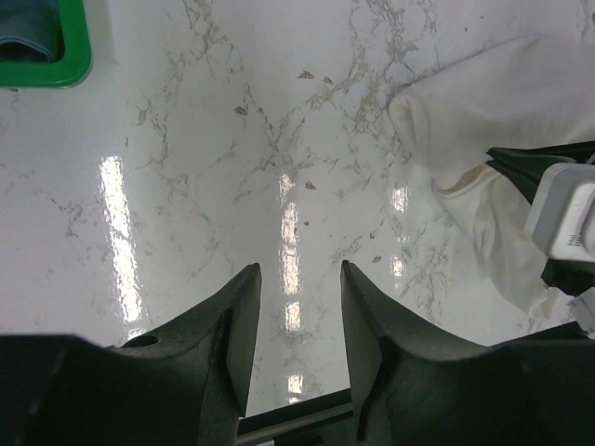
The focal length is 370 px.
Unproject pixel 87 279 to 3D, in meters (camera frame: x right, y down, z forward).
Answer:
(-0.161, 0.041, 0.271)

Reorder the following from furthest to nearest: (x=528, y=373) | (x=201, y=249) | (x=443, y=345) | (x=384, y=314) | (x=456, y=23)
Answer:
1. (x=456, y=23)
2. (x=201, y=249)
3. (x=384, y=314)
4. (x=443, y=345)
5. (x=528, y=373)

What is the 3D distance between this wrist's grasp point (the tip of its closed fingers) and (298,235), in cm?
17.8

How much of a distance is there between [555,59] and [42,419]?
0.512 meters

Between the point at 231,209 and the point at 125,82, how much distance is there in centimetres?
11.9

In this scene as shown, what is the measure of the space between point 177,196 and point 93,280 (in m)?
0.088

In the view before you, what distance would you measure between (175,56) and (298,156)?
0.121 metres

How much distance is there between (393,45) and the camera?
0.324 metres

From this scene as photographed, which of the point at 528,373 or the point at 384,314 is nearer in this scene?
the point at 528,373

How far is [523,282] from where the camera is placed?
13.63 inches

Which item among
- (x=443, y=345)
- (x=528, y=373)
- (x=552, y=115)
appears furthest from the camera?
(x=552, y=115)

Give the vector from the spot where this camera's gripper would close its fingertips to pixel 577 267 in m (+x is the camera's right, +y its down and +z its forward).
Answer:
(0.134, 0.002, 0.024)

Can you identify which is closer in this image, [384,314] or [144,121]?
[384,314]

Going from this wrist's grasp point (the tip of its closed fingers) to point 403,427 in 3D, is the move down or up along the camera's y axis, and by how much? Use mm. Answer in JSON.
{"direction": "down", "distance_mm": 18}

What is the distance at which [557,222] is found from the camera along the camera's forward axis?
0.167m

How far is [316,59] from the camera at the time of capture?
11.84 inches

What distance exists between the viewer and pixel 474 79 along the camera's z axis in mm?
360

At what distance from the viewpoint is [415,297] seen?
15.43 inches

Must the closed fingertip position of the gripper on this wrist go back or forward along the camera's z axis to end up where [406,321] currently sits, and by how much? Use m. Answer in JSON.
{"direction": "back", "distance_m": 0.061}

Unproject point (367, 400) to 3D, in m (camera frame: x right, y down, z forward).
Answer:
(0.016, 0.042, 0.087)

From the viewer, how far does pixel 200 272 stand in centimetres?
30.2

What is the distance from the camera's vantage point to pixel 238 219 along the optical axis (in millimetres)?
304

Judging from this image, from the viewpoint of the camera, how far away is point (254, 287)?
12.7 cm

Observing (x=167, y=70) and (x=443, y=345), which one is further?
(x=167, y=70)

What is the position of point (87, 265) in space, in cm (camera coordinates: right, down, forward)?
(-16.0, 3.0, 26.9)

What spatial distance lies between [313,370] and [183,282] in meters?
0.160

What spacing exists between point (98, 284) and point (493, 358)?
29.7cm
